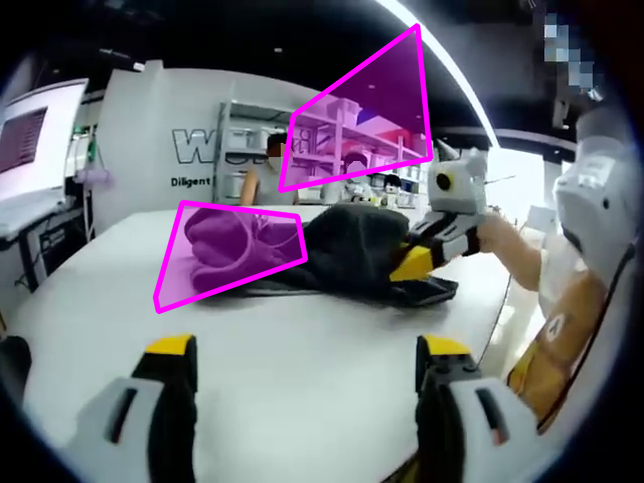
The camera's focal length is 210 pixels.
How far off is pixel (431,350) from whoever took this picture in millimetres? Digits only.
81
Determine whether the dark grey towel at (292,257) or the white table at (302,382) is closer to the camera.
white table
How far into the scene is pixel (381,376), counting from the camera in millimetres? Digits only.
139
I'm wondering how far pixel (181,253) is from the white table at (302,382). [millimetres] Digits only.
382
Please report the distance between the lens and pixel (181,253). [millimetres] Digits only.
386
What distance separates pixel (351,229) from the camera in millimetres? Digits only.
264
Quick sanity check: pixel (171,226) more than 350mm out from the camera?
Yes.
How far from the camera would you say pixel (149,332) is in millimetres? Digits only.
150
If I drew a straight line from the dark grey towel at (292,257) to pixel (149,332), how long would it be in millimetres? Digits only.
223
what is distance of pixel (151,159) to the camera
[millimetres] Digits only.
1755
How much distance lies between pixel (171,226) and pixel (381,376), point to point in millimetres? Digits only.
726
